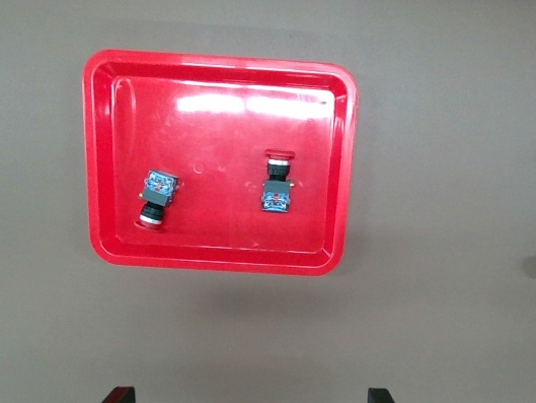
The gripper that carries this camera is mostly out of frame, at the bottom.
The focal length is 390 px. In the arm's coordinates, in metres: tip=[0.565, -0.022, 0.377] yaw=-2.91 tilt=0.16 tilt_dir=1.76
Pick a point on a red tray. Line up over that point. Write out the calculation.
Red tray: at (199, 119)
Where the gripper would land: (271, 223)
Offset right in the picture ≈ -0.092 m
Offset up in the picture ≈ 0.138 m
Picture right, in the arm's axes = (cos(yaw), sin(yaw)) = (cos(-2.91), sin(-2.91)) = (-0.973, -0.230)
Picture up, in the arm's axes = (-sin(yaw), cos(yaw)) = (0.230, -0.973)
Move = offset right · picture right + offset up · picture up = -0.092 · (-0.973, -0.230) + 0.138 · (0.230, -0.973) = (0.121, -0.113) m
New position = tip + move = (0.565, -0.022) + (0.121, -0.113) = (0.686, -0.135) m
Distance to move = √(0.121² + (-0.113)²) = 0.166 m
Lined up already (within 0.02 m)? 0.166 ≥ 0.02, so no
